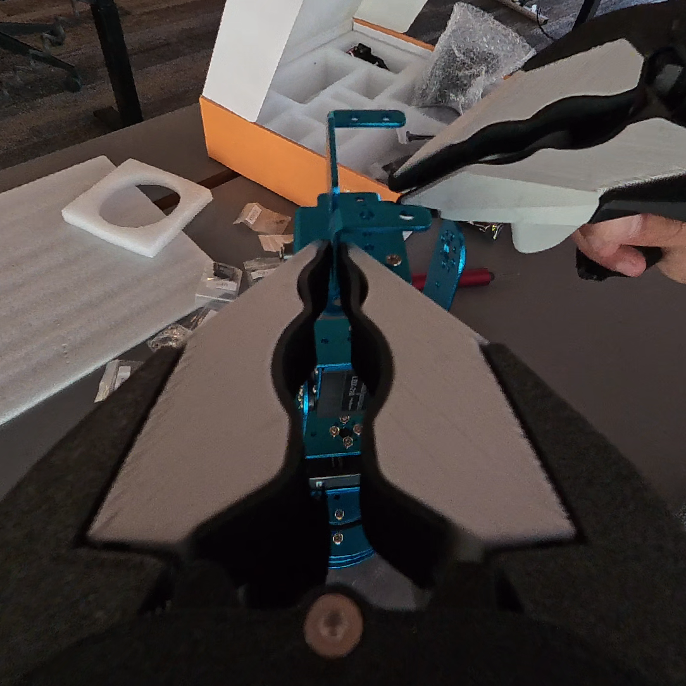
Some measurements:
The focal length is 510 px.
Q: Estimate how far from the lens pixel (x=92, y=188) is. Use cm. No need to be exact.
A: 56 centimeters.
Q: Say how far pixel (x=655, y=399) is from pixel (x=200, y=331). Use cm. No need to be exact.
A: approx 53 centimeters
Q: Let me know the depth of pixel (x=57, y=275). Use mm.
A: Somewhere near 512 millimeters.
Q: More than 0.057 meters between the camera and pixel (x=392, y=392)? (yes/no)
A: Yes.
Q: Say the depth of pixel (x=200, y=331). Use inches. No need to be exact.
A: 4 inches or so.
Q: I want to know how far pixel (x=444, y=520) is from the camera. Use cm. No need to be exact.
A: I'd estimate 7 centimeters.
